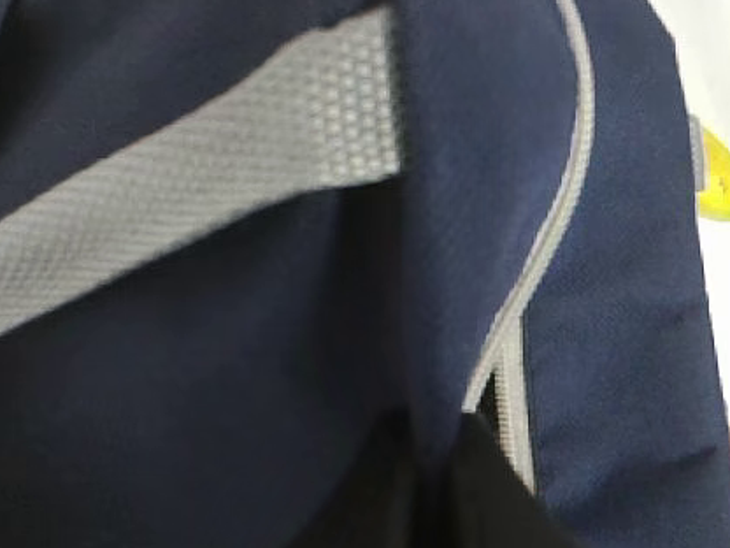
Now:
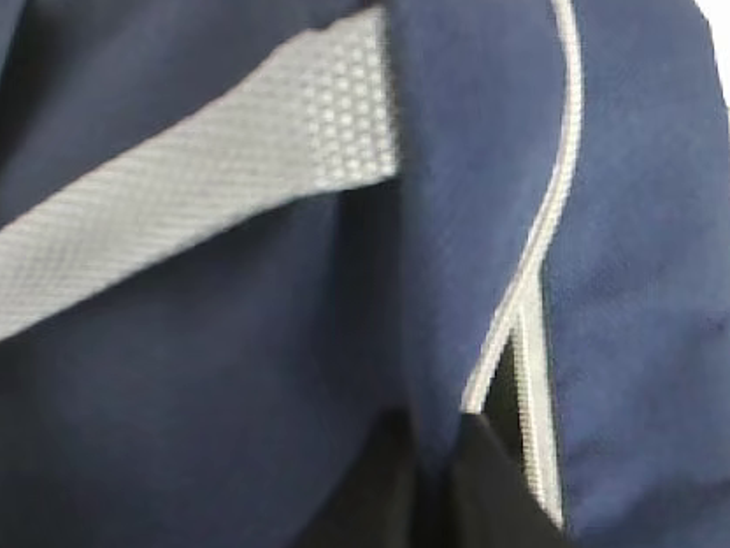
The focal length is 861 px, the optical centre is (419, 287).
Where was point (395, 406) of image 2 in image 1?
moved
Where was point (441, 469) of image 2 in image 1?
on the gripper
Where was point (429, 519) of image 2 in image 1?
on the gripper
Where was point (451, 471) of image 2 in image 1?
on the gripper
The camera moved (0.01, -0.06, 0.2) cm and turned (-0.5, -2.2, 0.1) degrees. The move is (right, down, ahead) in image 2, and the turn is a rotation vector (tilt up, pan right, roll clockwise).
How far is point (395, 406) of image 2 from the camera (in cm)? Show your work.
In image 1: it moved, so can't triangulate
Depth by eye ≈ 12.5 cm
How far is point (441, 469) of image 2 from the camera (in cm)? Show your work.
In image 1: it moves with the camera, so can't triangulate
Depth by eye ≈ 10.3 cm
